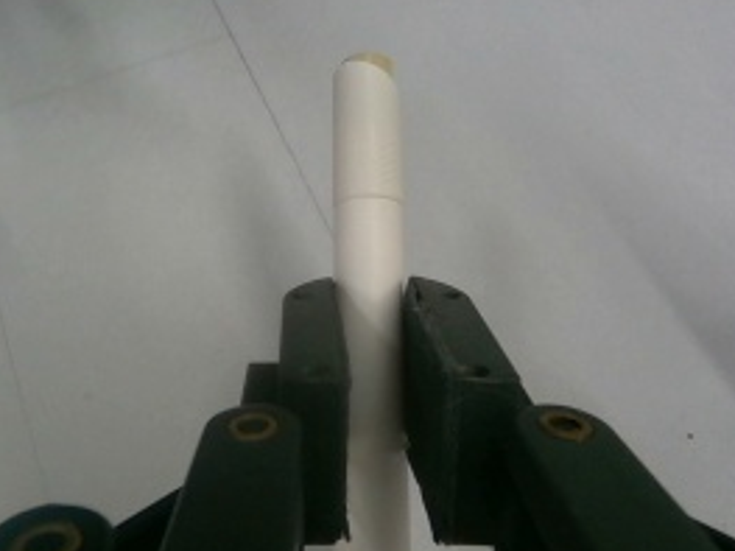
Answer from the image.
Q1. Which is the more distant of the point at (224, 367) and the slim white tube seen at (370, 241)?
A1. point at (224, 367)

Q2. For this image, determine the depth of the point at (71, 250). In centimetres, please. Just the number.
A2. 16.4

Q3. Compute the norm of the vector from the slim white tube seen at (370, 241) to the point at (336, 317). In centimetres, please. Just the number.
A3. 1.2

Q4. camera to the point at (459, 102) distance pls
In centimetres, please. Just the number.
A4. 19.6

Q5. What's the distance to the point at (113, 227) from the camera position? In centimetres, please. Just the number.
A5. 16.8

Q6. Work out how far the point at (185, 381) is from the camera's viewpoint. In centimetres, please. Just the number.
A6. 15.2

